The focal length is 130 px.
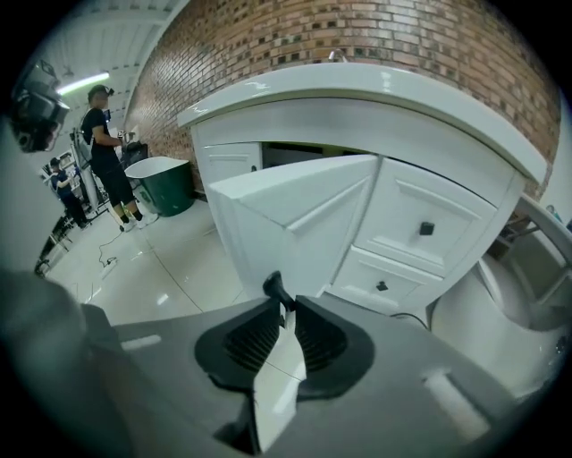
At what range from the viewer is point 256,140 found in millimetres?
311

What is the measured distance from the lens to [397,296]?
334 millimetres

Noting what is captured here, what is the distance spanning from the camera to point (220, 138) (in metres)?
0.359

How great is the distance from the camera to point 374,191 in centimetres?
24.2

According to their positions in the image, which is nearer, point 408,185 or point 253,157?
point 408,185

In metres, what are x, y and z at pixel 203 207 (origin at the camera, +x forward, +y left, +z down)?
(1.360, 0.930, -0.243)

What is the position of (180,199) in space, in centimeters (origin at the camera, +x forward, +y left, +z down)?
(126.8, 118.1, -33.3)

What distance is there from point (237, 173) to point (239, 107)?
0.195 meters

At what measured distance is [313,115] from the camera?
0.713 ft

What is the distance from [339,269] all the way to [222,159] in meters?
0.533

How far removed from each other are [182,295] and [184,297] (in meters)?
0.018

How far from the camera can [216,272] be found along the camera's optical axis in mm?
778

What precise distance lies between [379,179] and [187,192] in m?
1.749

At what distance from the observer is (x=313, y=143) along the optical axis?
25.3 cm

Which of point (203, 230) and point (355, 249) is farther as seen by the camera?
point (203, 230)

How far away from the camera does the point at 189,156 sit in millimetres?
1226

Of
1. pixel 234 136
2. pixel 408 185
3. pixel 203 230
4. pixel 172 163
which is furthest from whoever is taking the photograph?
pixel 172 163
